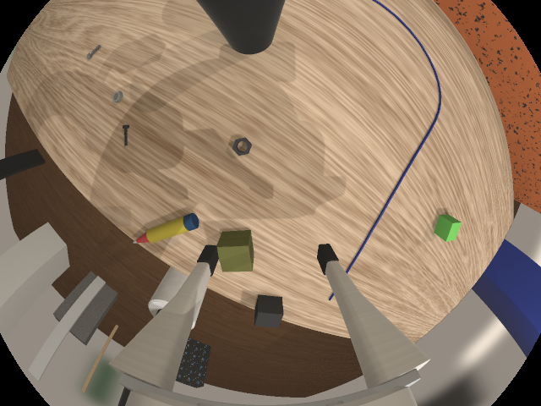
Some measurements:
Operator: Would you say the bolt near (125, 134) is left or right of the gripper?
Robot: left
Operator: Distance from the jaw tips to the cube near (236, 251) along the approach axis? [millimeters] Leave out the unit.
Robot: 35
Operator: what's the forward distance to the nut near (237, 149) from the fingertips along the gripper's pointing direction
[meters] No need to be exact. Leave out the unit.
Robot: 0.06
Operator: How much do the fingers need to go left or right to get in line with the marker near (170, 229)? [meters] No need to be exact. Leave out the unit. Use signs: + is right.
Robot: -0.11
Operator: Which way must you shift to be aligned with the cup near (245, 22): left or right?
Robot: left
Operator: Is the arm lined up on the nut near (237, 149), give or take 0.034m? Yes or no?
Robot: no
